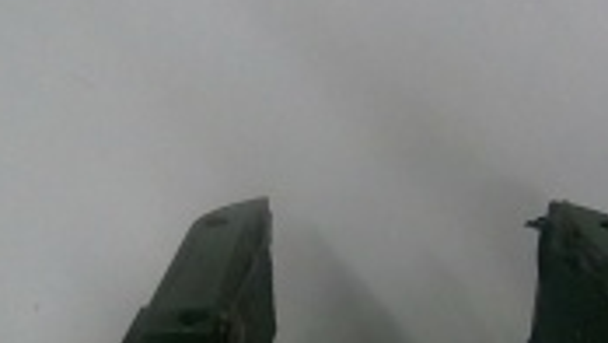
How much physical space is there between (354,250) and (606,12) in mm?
69

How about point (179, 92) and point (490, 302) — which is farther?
point (179, 92)

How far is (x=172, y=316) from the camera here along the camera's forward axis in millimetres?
75

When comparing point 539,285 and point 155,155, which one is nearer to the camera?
point 539,285

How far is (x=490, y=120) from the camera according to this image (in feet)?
0.448

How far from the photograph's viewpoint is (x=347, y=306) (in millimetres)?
122

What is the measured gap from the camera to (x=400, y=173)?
133mm

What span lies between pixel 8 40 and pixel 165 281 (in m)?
0.088

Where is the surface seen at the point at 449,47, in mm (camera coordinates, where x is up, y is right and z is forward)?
(23, 27, 144)

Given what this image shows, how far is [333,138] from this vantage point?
13.7cm

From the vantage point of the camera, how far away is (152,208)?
132mm

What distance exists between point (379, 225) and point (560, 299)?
0.043 meters

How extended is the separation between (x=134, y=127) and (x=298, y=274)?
41 mm

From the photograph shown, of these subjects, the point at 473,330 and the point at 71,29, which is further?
the point at 71,29

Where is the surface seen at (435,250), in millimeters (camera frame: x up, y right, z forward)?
(-13, 22, 126)

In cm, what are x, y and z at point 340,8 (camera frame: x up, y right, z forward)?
(3.1, 0.7, 15.0)

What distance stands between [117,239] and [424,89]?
0.200 ft

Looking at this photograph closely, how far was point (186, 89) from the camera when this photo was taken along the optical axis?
14.3cm

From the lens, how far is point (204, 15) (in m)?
0.151

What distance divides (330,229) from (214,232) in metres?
0.039

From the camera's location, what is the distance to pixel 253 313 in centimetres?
8.6
